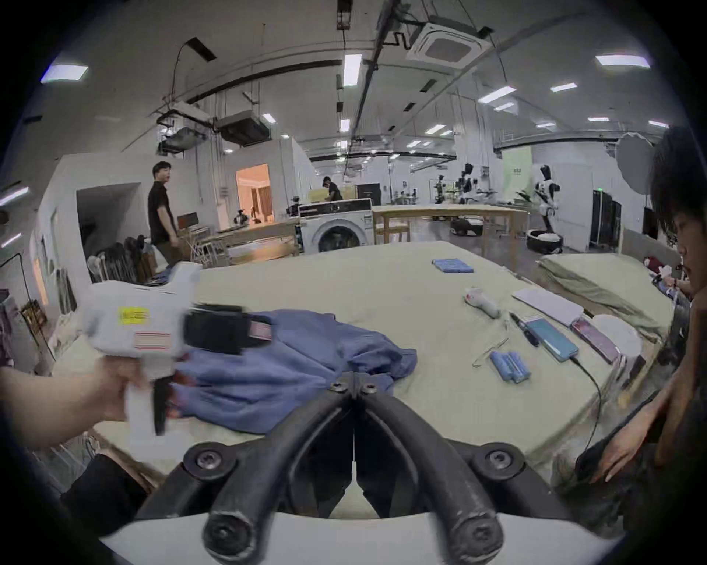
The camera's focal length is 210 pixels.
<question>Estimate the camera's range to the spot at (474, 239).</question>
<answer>approximately 3.61 m</answer>
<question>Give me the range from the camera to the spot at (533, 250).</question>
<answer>approximately 2.76 m</answer>
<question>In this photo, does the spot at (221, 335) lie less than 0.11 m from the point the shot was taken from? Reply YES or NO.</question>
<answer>NO</answer>
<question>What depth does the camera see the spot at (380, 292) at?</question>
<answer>approximately 0.62 m</answer>
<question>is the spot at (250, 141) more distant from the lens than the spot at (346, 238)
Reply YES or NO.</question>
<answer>YES</answer>
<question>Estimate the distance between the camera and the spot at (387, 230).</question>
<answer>approximately 1.74 m</answer>
